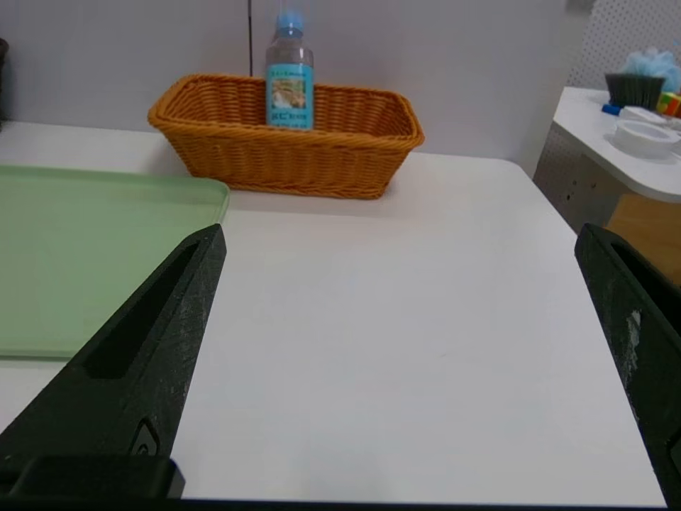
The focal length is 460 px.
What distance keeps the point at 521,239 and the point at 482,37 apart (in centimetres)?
29.3

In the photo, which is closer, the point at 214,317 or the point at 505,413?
the point at 505,413

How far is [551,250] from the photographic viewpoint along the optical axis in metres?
0.49

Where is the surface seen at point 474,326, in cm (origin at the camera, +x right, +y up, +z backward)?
(11.4, -6.0, -38.5)

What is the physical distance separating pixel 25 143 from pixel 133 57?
0.18 metres

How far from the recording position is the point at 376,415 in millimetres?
305

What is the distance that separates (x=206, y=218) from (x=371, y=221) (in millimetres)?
175

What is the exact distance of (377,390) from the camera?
0.32 meters

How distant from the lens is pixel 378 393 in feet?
1.05

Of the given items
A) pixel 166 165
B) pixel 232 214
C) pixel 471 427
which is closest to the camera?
pixel 471 427

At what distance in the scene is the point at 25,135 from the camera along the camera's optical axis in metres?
0.62

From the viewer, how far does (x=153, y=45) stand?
609 millimetres

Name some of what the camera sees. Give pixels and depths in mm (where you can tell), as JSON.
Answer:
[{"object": "orange basket", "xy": [355, 156], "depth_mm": 495}, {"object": "water bottle", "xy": [289, 75]}]

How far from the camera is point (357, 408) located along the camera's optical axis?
1.015ft

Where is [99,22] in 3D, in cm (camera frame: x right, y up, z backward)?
(-30.5, 29.6, -59.4)

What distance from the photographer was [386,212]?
0.53 meters

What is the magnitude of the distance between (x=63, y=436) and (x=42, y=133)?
69.3 cm

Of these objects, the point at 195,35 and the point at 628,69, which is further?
the point at 628,69
